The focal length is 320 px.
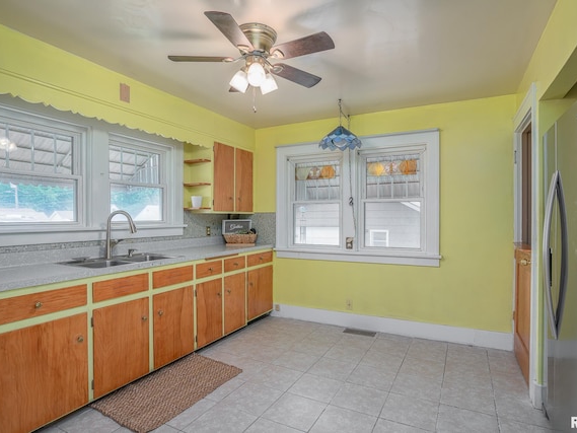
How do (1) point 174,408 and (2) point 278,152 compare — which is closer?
(1) point 174,408

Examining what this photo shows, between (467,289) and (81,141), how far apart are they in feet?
12.7

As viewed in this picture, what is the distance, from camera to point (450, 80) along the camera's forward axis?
107 inches

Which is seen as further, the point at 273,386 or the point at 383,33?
the point at 273,386

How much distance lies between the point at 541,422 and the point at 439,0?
259 cm

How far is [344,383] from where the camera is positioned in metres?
2.49

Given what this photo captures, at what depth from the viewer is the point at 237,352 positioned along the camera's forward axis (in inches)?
121

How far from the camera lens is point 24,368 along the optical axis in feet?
6.02

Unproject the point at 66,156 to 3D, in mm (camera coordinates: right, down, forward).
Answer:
(-1847, -499, 2712)

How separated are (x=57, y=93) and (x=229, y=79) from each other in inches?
48.9

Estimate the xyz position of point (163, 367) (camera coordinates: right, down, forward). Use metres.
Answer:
(-1.05, 1.27, 2.72)

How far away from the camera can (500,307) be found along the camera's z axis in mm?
3082

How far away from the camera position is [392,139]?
3500mm

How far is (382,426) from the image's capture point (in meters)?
1.98

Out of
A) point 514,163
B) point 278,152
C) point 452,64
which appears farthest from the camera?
point 278,152

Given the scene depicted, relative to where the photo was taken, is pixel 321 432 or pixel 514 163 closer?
pixel 321 432

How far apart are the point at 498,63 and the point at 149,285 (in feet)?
10.4

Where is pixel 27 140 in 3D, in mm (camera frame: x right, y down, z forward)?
(-1980, -579, 2482)

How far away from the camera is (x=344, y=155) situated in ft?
12.5

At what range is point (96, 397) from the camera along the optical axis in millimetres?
2192

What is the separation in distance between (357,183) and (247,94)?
1.55 m

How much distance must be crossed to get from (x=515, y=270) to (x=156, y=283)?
3170mm

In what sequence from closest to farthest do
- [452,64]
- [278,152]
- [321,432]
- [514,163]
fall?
1. [321,432]
2. [452,64]
3. [514,163]
4. [278,152]
